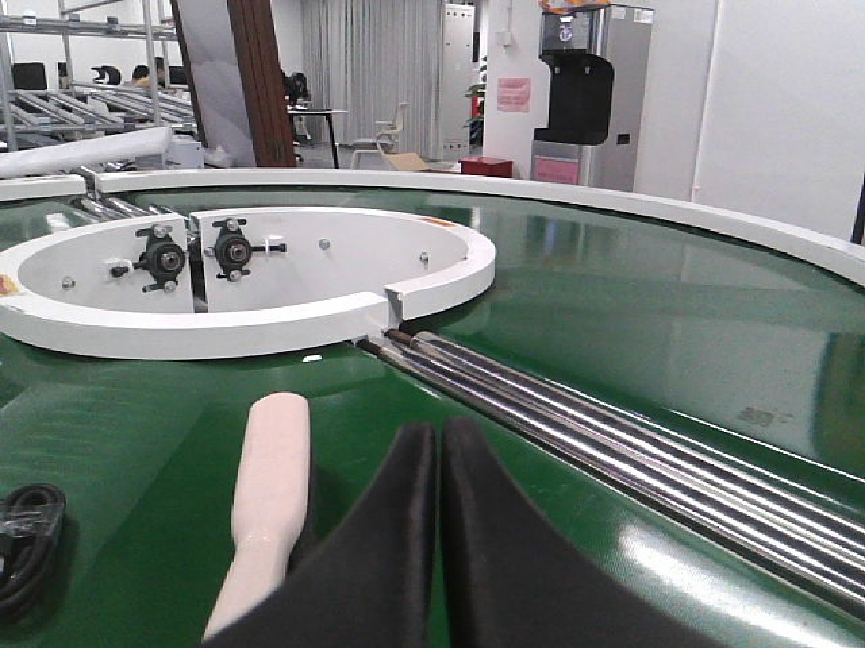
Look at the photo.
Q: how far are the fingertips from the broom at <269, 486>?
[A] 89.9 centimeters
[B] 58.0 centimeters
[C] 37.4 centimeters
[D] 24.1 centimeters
[D] 24.1 centimeters
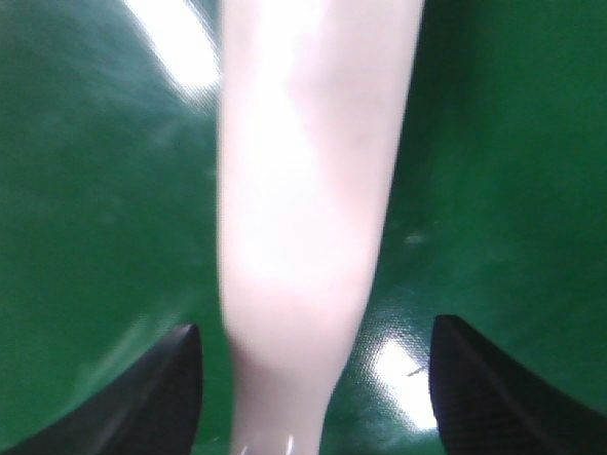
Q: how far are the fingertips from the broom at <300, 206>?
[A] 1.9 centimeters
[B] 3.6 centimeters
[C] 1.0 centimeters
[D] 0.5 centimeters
[B] 3.6 centimeters
